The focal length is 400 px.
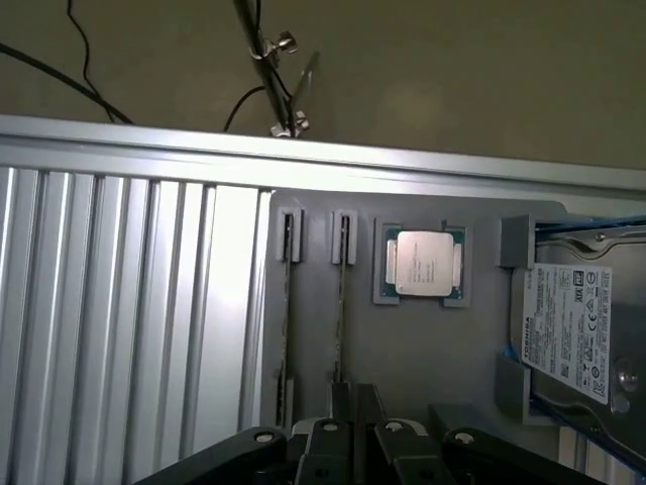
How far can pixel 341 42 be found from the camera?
1.161 meters

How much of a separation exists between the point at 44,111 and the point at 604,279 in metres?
1.393

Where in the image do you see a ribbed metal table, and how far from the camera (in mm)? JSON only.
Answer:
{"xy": [122, 323], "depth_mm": 284}

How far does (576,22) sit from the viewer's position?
117.5cm

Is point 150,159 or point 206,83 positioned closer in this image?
point 150,159

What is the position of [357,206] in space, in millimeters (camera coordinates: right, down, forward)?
(24, -28, 272)

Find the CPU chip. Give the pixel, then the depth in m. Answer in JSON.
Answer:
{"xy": [424, 263], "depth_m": 0.259}

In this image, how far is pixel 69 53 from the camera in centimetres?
114.5

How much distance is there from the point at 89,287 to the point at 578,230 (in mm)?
315

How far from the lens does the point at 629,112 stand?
1.154 meters

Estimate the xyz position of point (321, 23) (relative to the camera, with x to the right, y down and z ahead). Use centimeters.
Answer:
(-0.2, -66.0, 116.5)

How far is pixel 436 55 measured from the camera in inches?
45.83

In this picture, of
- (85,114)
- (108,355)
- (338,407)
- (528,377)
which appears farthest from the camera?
(85,114)

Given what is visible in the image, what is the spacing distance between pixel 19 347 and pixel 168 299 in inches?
4.35

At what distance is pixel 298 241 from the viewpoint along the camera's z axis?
0.824 ft

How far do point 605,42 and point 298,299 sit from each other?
55.13 inches

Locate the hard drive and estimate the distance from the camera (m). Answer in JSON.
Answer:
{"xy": [575, 333], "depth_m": 0.196}

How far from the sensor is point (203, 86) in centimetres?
113.9

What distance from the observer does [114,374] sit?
0.283m

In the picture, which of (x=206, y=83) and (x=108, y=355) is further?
(x=206, y=83)
